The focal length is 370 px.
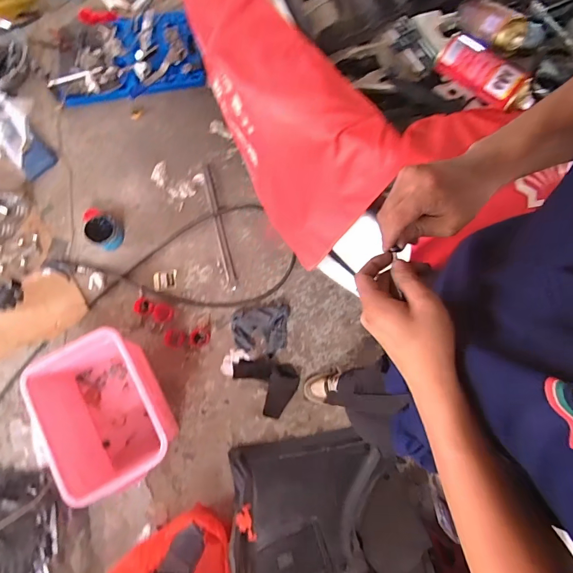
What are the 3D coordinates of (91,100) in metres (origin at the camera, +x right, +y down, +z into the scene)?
(-0.953, -0.910, 1.827)

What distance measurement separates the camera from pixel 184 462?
1441 mm

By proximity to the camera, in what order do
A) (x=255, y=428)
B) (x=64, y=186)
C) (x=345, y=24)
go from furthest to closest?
(x=64, y=186) > (x=255, y=428) > (x=345, y=24)

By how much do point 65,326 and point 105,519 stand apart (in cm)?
75.4

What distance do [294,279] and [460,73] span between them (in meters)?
1.018

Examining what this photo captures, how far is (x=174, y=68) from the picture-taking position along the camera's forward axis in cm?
190.1

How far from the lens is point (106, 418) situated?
1.442 m

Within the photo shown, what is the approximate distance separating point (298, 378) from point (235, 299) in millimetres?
427

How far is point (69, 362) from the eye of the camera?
1.394 meters

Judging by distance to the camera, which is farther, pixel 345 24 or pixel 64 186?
pixel 64 186

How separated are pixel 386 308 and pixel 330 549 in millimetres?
1055

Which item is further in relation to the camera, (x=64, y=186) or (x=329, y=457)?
(x=64, y=186)

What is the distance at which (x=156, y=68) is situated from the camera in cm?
190.7

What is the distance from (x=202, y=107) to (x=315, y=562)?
1951mm

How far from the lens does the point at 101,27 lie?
6.366 ft

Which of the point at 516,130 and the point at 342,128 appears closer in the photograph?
the point at 516,130

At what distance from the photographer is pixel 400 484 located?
122.8 centimetres

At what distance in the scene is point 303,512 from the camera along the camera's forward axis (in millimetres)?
1172

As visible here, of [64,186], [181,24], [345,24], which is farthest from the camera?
[181,24]

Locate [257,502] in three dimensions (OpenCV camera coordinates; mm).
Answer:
(-92, 699, 1209)

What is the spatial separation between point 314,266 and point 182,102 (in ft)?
4.055

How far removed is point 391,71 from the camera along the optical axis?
80.1cm

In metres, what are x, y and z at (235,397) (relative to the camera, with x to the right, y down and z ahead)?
(-0.201, 0.443, 1.487)
